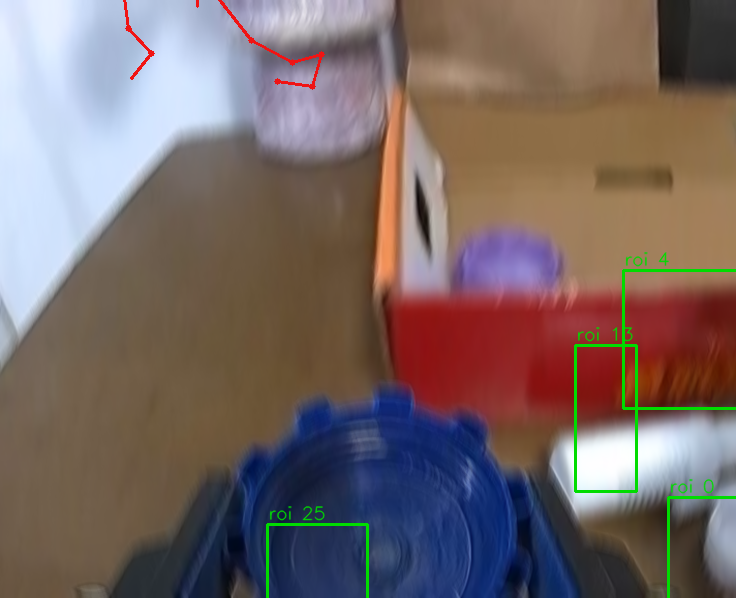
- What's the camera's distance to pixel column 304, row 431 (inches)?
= 4.5
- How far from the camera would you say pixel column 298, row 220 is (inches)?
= 16.1
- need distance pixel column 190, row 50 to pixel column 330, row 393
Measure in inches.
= 16.3
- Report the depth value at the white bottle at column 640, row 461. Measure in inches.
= 7.7
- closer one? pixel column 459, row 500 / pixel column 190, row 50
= pixel column 459, row 500
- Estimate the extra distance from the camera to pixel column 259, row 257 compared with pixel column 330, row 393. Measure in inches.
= 3.9
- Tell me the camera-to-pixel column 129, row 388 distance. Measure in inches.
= 11.4
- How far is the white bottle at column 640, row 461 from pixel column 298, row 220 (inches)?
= 10.7
